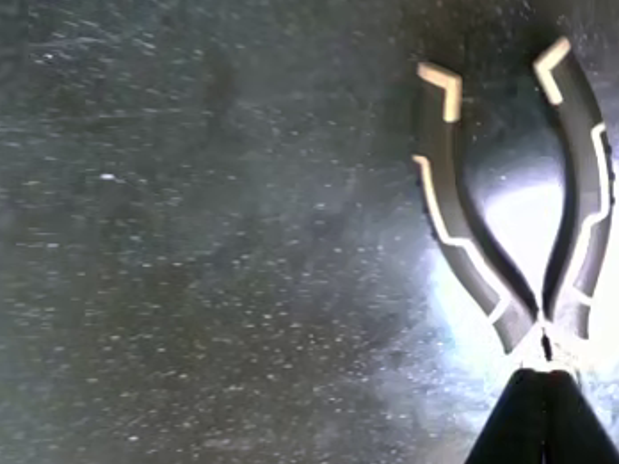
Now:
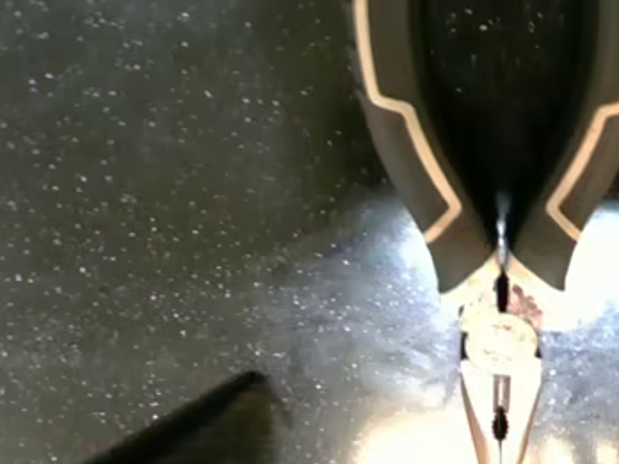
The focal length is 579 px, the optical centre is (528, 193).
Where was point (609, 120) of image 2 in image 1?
[593, 226]
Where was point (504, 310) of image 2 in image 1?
[550, 359]
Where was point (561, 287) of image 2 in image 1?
[585, 336]
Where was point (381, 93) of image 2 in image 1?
[449, 236]
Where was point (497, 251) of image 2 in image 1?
[538, 321]
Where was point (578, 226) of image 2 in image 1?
[589, 295]
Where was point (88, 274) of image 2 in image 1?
[274, 379]
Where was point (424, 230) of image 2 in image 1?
[488, 314]
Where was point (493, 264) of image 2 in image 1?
[537, 329]
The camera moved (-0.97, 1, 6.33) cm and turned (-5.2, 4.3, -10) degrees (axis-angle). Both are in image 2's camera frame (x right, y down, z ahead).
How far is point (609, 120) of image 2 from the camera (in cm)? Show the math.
In image 1: (593, 226)
Lens distortion: small
Corrected for the turn = (593, 226) rotated by (5.2, -4.3, 10) degrees = (547, 181)
Disparity in x = 547 - 609 = -62 px
Pixels from centre = 547 - 528 = 19 px
Depth = (focal length × move right - pixels from centre × move ahead) / disparity = (579 × (-0.97) - 19 × 6.33) / (-62) = (-561.63 - 120.27) / (-62) = -681.9 / (-62) = 11.0 cm
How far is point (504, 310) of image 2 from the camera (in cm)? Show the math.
In image 1: (550, 359)
Lens distortion: small
Corrected for the turn = (550, 359) rotated by (5.2, -4.3, 10) degrees = (483, 301)
Disparity in x = 483 - 504 = -21 px
Pixels from centre = 483 - 528 = -45 px
Depth = (focal length × move right - pixels from centre × move ahead) / disparity = (579 × (-0.97) - (-45) × 6.33) / (-21) = (-561.63 - (-284.85)) / (-21) = -276.78 / (-21) = 13.2 cm
